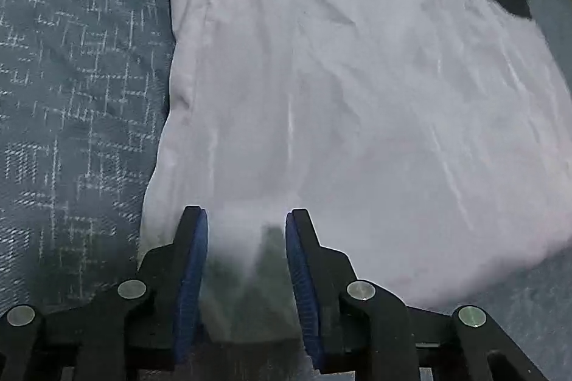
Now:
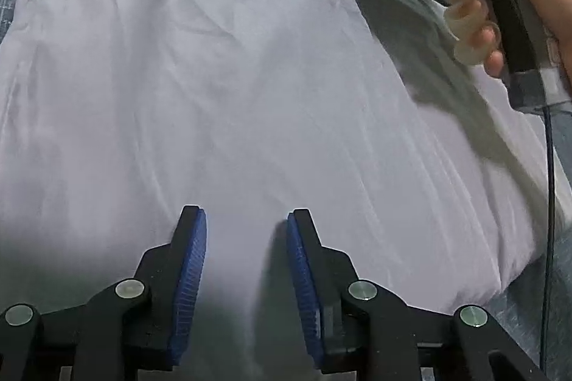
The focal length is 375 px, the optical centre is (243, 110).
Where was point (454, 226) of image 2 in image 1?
[499, 200]
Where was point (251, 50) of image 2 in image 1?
[365, 39]
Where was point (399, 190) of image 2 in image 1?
[463, 163]
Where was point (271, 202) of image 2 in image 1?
[378, 156]
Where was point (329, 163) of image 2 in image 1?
[417, 133]
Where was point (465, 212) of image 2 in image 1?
[509, 191]
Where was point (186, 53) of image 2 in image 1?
[321, 36]
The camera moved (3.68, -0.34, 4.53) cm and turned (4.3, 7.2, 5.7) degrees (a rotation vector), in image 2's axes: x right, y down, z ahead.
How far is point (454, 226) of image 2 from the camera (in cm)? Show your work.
In image 1: (499, 200)
Lens distortion: too large to triangulate
Estimated depth: about 17.3 cm
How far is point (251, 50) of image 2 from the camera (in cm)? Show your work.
In image 1: (365, 39)
Lens distortion: too large to triangulate
Estimated depth: about 16.9 cm
